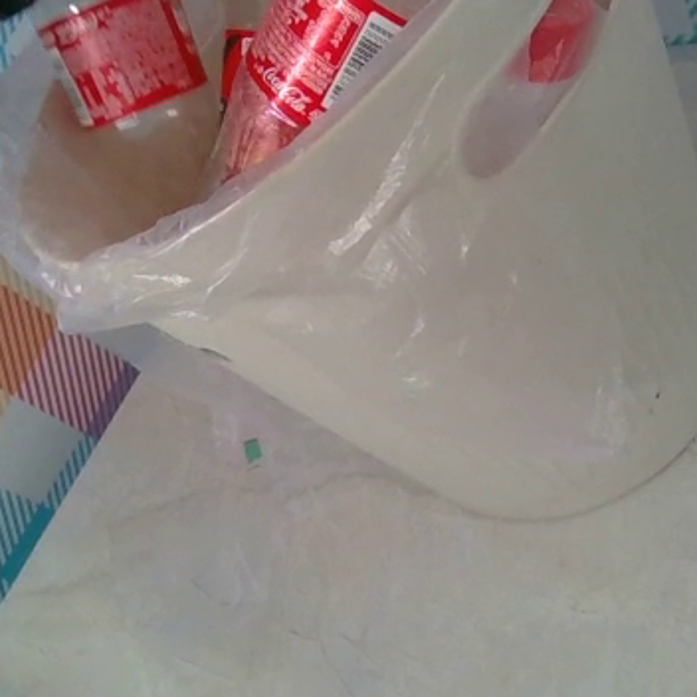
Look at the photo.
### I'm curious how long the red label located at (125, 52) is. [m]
Roughly 0.060 m

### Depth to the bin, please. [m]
Roughly 0.289 m

